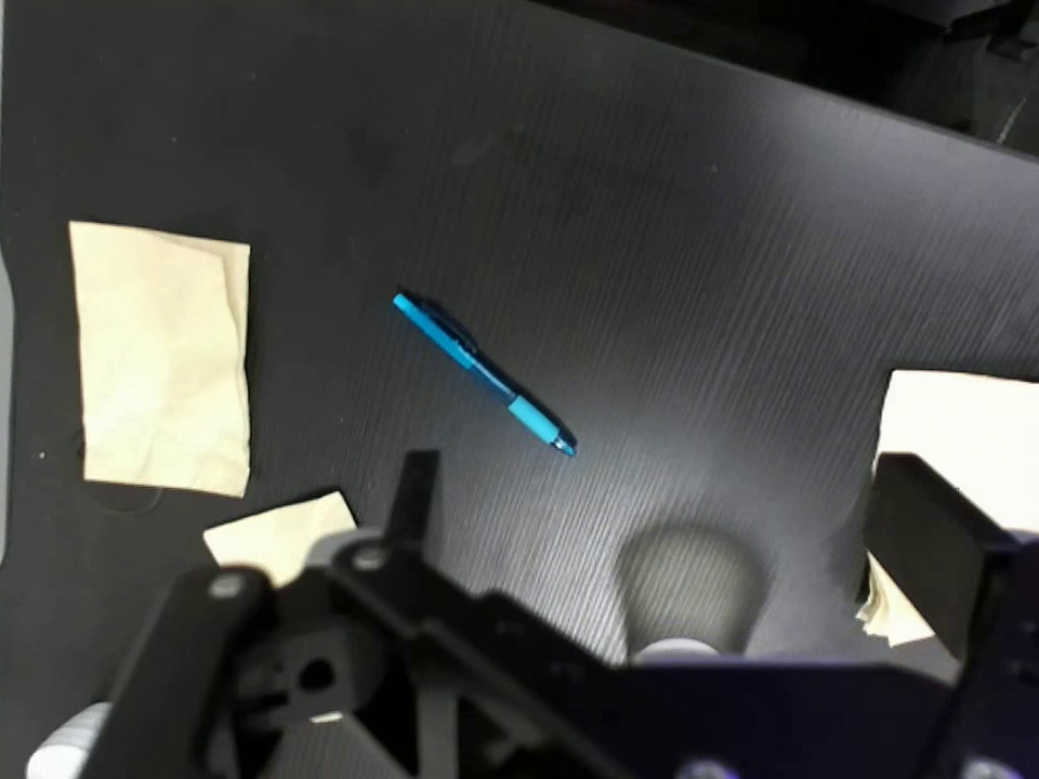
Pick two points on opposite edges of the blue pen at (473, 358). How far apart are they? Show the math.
True size ≈ 13.6 cm
Endpoints: (401, 292), (575, 451)
Size in pixels = √((575 - 401)² + (451 - 292)²) = 236 px
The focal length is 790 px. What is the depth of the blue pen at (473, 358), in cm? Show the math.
Distance = focal length × true size / size in pixels = 790 × 13.6 / 236 = 45.5 cm
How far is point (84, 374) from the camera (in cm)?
49.7
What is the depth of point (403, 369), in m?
0.47
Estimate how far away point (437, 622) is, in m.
0.09
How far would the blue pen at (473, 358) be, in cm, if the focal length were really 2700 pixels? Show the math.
Distance = focal length × true size / size in pixels = 2700 × 13.6 / 236 = 155.6 cm
